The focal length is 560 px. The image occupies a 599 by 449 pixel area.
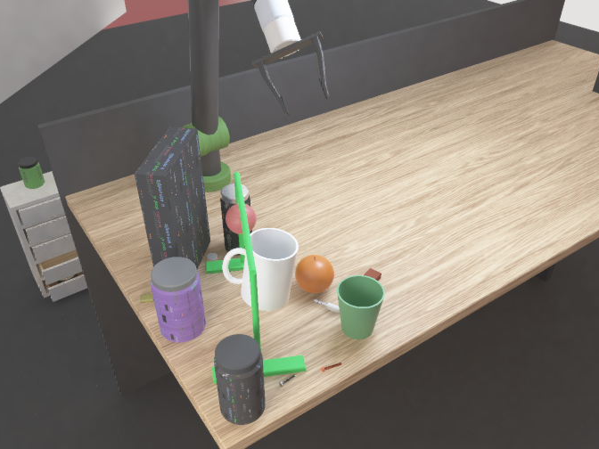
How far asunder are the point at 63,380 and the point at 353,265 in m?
1.283

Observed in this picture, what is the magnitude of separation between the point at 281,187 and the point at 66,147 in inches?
21.05

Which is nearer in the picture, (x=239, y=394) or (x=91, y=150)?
(x=239, y=394)

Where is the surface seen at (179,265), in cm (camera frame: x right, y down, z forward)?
(-21.1, 7.1, 98.4)

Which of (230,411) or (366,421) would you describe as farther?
(366,421)

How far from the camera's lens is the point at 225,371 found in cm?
81.8

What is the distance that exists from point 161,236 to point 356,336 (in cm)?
40.4

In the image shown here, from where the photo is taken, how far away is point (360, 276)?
1.035 metres

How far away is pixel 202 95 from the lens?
1267 mm

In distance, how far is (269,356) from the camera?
3.288 feet

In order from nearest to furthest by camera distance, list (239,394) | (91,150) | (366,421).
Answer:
1. (239,394)
2. (91,150)
3. (366,421)

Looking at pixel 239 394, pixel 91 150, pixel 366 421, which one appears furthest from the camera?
pixel 366 421

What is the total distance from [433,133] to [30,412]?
5.173 ft

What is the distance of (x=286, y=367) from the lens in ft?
3.178

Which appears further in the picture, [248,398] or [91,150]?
[91,150]

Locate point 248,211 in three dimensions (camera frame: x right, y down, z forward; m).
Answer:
(-0.093, -0.023, 1.015)

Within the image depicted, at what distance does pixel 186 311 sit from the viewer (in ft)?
3.212

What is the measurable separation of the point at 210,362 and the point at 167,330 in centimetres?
9.8

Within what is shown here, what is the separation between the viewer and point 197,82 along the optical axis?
49.07 inches

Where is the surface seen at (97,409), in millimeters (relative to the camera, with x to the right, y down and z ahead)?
(-672, 616, 1853)

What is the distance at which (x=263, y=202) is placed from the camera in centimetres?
138.7

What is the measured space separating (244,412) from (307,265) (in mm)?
326

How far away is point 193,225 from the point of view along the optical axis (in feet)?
3.718
